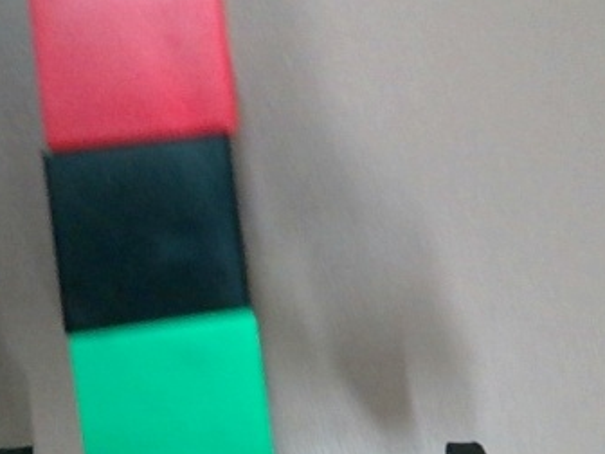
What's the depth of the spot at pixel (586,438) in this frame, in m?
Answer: It's about 0.178 m away.
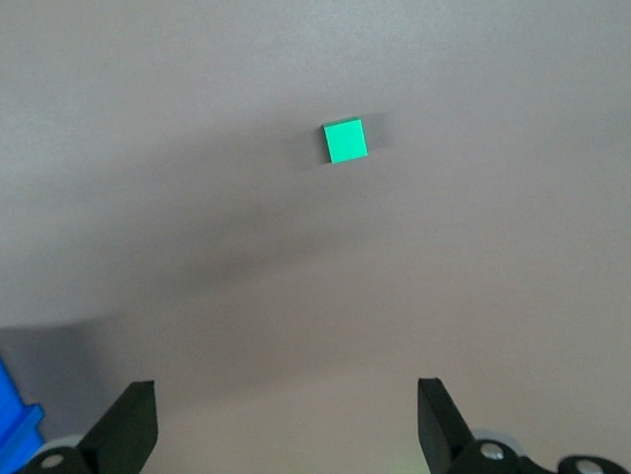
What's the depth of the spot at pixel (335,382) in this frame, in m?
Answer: It's about 0.553 m away.
